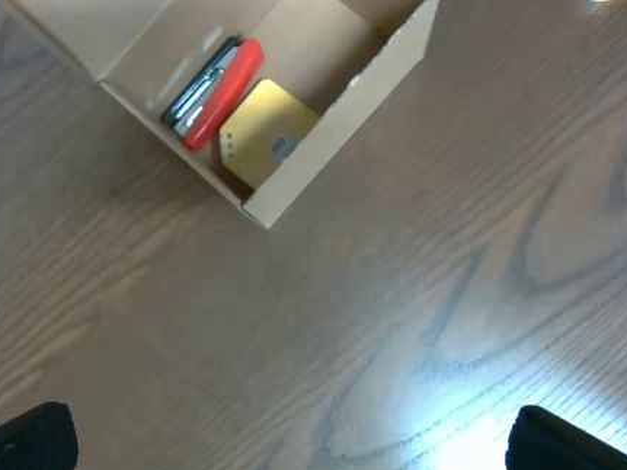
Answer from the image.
required lateral move for the yellow notepad = left
measured fingertip distance to the box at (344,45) (cm) = 37.6
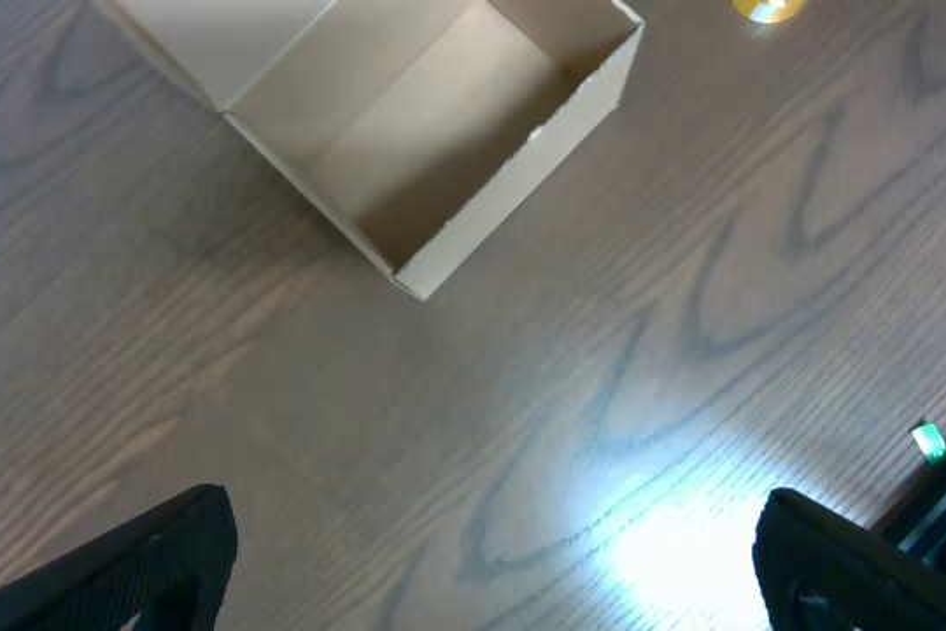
required lateral move for the box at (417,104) = left
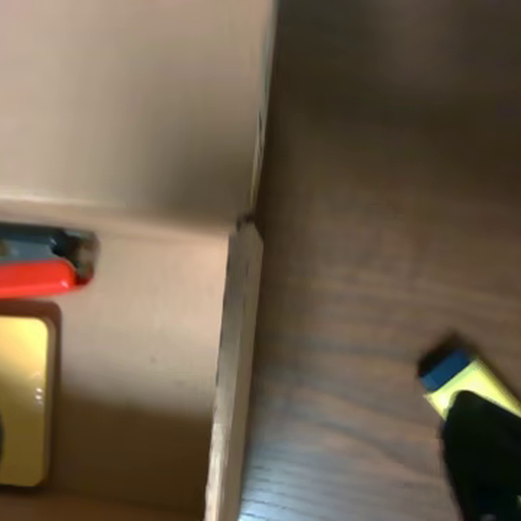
required lateral move for the box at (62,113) = left
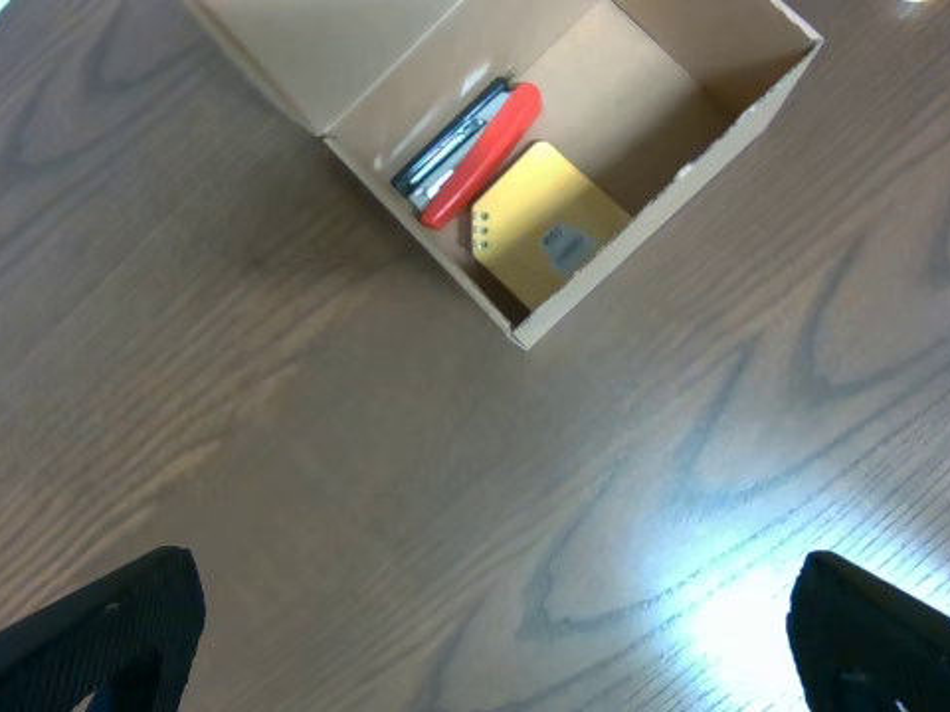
required lateral move for the box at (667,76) = right
